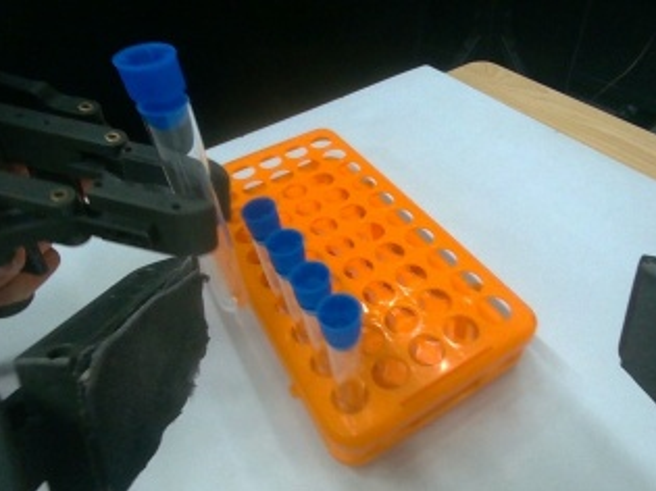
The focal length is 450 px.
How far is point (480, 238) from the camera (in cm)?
34.7
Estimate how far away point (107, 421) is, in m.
0.061
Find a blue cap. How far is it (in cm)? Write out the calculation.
Location: (340, 311)
Edges: (339, 294), (339, 348)
Apparent size = 348 - 294 = 54 px
Physical size: about 2.0 cm
Depth = focal length * physical size / apparent size = 450 * 2.0 / 54 = 16.7 cm
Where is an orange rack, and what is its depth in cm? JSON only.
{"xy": [448, 321], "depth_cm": 24.0}
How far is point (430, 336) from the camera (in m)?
0.234
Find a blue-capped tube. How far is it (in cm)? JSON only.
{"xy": [146, 65], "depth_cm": 11.9}
